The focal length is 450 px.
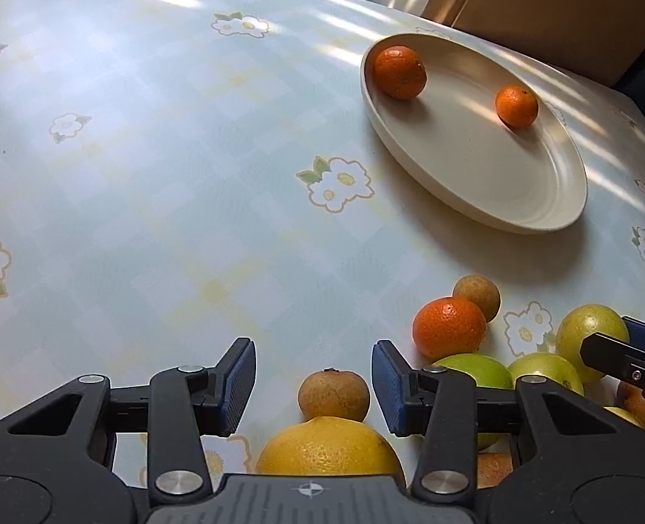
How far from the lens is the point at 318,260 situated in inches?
9.12

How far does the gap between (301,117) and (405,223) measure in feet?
0.312

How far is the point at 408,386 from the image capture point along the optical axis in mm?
108

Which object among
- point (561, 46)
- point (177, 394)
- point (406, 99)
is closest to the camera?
point (177, 394)

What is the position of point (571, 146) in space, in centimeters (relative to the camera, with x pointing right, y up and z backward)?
(21.1, 9.4, -33.0)

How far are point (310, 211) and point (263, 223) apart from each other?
0.029 meters

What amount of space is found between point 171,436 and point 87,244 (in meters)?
0.153

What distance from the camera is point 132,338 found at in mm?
182

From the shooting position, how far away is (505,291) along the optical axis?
0.262 meters

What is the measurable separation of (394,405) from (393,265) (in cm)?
14.0

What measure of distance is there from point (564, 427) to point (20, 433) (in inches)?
4.33

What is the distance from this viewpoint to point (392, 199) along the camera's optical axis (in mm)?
269

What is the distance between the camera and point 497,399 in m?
0.096

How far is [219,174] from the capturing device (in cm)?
23.8

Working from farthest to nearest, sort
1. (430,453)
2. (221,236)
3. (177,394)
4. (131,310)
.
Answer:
(221,236)
(131,310)
(177,394)
(430,453)

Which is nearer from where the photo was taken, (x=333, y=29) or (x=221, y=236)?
(x=221, y=236)

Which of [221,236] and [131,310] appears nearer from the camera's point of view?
[131,310]

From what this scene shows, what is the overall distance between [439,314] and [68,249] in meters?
0.177

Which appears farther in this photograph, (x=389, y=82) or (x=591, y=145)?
(x=591, y=145)

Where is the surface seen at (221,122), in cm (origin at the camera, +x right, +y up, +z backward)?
(-6.1, 8.3, -25.8)

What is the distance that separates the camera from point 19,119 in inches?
8.37

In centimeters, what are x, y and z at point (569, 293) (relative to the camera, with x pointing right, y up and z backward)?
(17.2, -2.3, -28.1)

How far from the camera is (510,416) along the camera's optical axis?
94mm
